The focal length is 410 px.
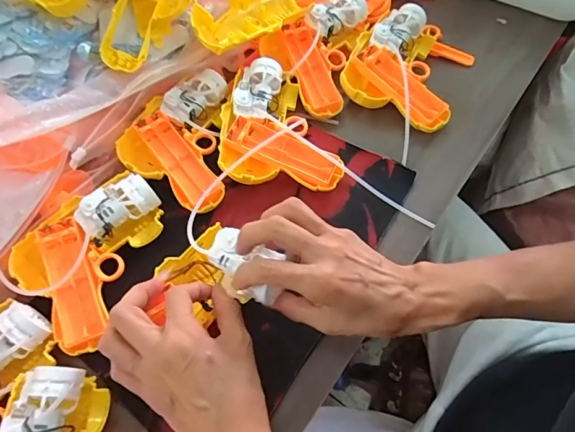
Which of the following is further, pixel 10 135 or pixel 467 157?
pixel 467 157

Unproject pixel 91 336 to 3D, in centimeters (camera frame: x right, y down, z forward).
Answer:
(-16.2, 9.9, 33.6)

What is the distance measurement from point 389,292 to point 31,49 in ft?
1.261

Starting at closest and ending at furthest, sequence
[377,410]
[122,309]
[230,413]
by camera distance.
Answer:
[230,413] → [122,309] → [377,410]

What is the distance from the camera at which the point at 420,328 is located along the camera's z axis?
29.7 centimetres

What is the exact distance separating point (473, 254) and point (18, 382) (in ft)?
1.588

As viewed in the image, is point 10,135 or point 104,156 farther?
point 104,156

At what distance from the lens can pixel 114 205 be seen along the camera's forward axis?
367 mm

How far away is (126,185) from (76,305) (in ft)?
0.367

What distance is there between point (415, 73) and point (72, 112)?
0.349m

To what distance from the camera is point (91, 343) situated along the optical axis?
336 millimetres

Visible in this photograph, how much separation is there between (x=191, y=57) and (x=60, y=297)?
0.274 meters

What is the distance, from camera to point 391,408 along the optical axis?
49.9 cm

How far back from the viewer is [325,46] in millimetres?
460

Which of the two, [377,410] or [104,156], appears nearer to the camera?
[104,156]

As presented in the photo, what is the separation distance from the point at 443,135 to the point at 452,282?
0.660 feet

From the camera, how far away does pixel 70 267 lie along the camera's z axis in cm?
35.9

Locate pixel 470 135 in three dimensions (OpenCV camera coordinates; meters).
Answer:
(0.200, -0.087, 0.443)

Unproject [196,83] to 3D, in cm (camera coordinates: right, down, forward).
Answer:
(-9.7, -14.1, 43.4)

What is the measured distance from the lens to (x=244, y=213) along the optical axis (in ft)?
1.315

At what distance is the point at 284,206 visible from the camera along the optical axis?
0.302m

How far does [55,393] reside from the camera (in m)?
0.291

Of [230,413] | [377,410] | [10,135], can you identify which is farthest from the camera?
[377,410]
